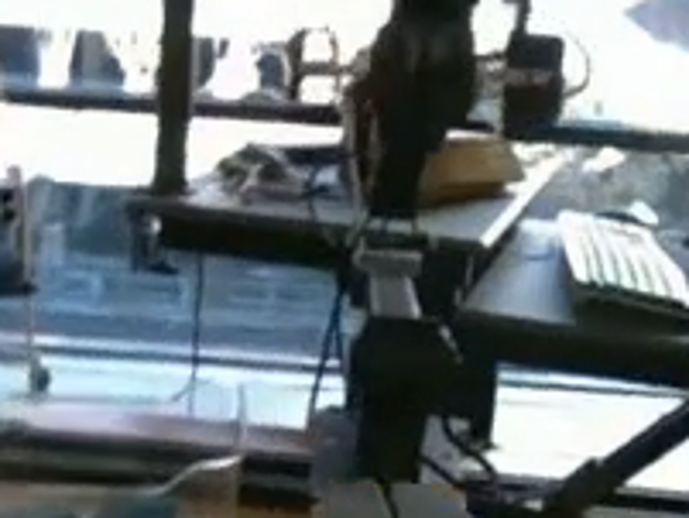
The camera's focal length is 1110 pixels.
Input: What's farther from the viewpoint: the spot at column 11, row 36 or the spot at column 159, row 495? Use a full sentence.
Output: Of the spot at column 11, row 36 and the spot at column 159, row 495, the one farther from the camera is the spot at column 11, row 36.
Input: What's the camera's distance to the spot at column 646, row 355? No need to be exact. Use a full sentence.
Output: The distance from the camera to the spot at column 646, row 355 comes out to 1.2 metres.
Input: When you look at this picture and think about how far things are from the camera, which would you say is nearer, the spot at column 426, row 492 or the spot at column 382, row 307? Use a full sentence.
Output: The spot at column 426, row 492 and the spot at column 382, row 307 differ in depth, and the closer of them is the spot at column 426, row 492.
Input: What's the distance to the spot at column 53, row 214 from the camera position? No need to be exact. Use a full sentence.
Output: The picture puts the spot at column 53, row 214 at a depth of 3.3 metres.
Input: Where along the depth axis is the spot at column 159, row 169, counting from the camera? No need to be exact. Use a full sentence.
Output: By my estimate, the spot at column 159, row 169 is 1.4 metres from the camera.
